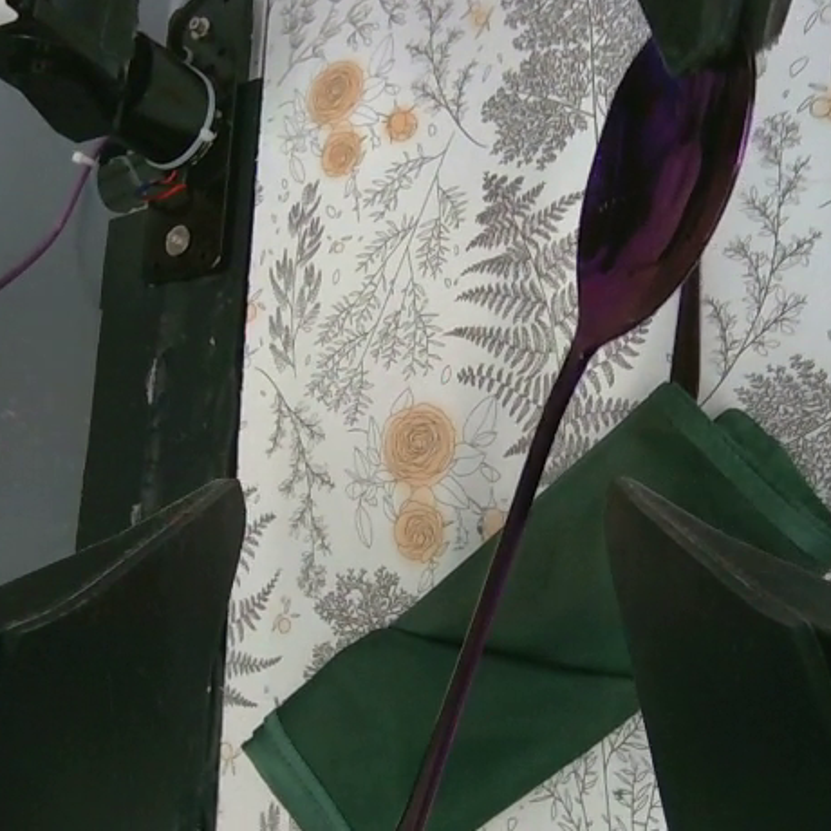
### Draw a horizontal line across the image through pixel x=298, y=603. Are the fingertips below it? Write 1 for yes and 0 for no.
0.

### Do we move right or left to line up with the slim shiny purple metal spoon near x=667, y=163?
Right, that's it.

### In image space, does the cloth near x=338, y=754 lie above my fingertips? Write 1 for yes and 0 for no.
0.

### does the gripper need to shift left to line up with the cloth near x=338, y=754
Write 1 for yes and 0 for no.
1

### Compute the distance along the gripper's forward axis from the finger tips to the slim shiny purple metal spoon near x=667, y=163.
About 25 millimetres, forward only.

